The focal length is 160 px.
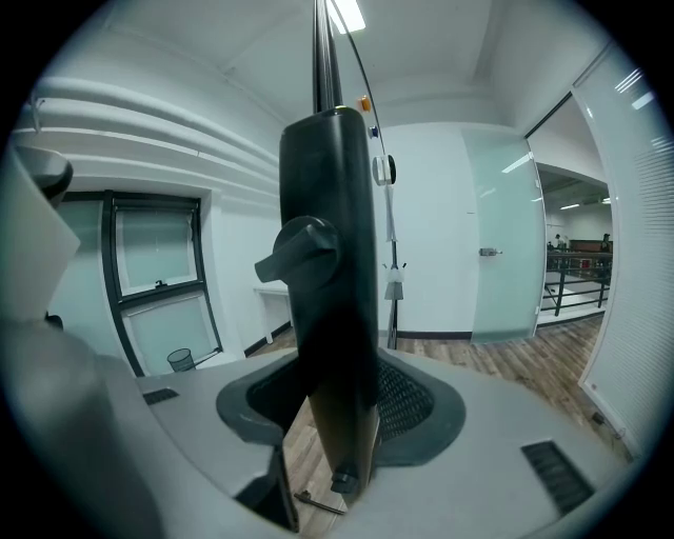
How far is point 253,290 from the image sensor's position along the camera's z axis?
1784 mm

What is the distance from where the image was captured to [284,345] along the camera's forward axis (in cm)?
186.6

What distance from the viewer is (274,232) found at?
2.113 metres

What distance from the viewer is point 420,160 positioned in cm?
142.5

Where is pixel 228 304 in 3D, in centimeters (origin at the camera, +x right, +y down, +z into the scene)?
(-112.7, 36.3, 141.3)

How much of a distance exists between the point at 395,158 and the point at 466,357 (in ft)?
7.462

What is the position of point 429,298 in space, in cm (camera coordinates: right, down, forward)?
(101.2, 32.6, 162.0)

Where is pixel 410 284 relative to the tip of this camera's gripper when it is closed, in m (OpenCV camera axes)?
(0.809, 0.121, 1.577)

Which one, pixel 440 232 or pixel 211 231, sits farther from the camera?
pixel 440 232

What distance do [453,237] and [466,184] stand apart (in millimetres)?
590

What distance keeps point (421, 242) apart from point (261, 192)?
2.029m

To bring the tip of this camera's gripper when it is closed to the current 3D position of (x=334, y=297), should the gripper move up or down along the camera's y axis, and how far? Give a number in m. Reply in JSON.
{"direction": "up", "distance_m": 0.041}

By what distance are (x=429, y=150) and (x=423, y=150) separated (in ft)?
0.193

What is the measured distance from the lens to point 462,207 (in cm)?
134.1

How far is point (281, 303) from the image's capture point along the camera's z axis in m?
2.235

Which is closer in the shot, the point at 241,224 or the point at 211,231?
the point at 211,231

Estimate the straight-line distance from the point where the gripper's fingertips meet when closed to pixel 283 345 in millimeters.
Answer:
2111

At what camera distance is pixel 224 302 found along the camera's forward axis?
138.5 centimetres

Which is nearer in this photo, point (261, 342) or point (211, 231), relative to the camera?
point (211, 231)

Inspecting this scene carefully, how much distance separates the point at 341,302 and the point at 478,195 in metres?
2.027

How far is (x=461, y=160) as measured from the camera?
124.6 centimetres

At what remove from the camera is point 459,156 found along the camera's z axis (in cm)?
124.7

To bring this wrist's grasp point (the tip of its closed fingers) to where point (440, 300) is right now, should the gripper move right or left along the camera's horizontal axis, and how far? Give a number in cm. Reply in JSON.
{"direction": "right", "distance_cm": 114.2}

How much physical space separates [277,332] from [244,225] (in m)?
1.491

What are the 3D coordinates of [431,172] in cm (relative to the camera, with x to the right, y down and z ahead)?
(99.4, -104.3, 140.5)

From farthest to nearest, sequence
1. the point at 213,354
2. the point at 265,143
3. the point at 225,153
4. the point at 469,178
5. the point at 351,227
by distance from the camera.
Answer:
the point at 265,143
the point at 213,354
the point at 469,178
the point at 225,153
the point at 351,227

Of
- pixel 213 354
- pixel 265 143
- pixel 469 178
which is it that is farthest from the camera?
pixel 265 143
